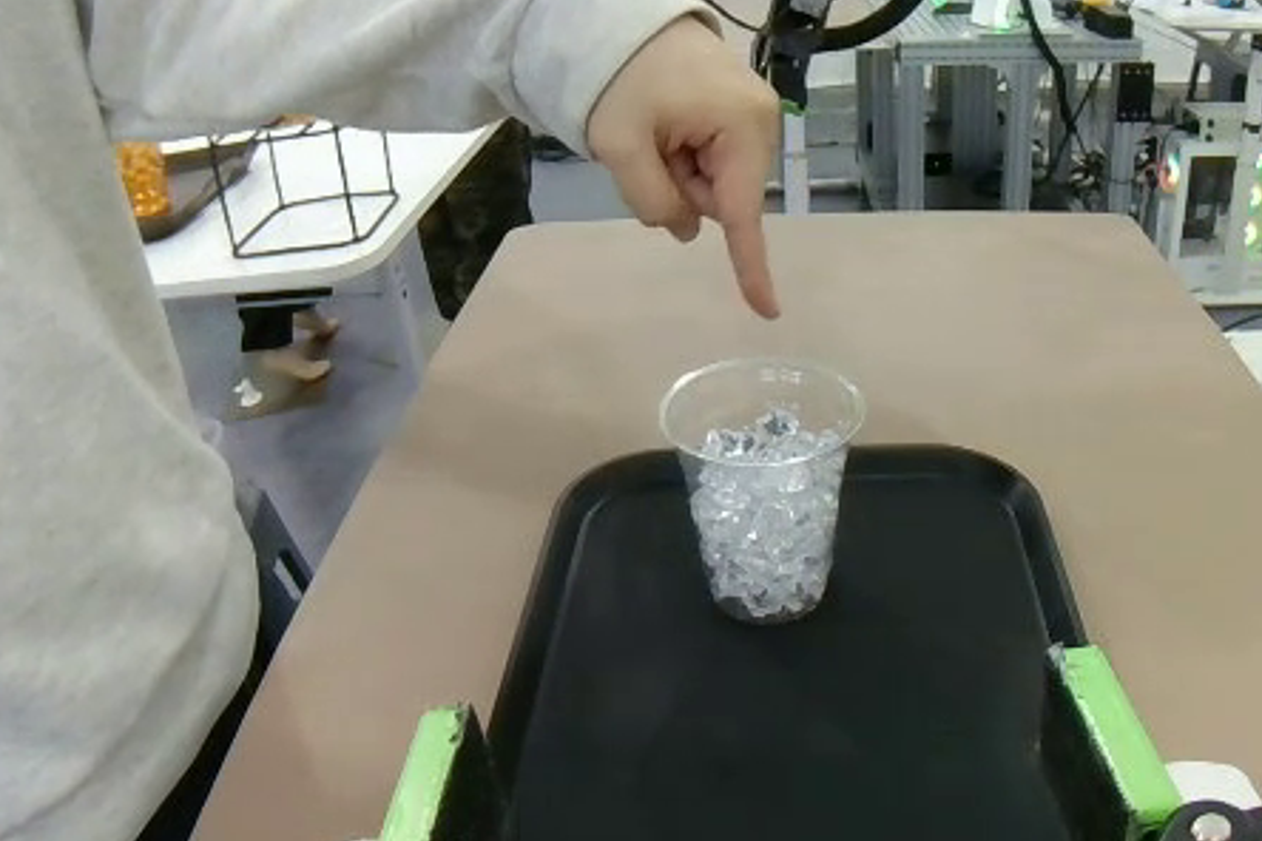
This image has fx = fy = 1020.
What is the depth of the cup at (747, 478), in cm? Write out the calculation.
Real size: about 12.2 cm
Edge pixels: (719, 607), (773, 360)
Size in pixels = sqrt((773 - 719)^2 + (607 - 360)^2) = 253 px
Depth = focal length * real size / size in pixels = 1020 * 12.2 / 253 = 49.2 cm
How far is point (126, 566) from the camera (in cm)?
41.1
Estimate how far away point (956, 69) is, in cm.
289.0
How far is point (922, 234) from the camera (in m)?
0.896
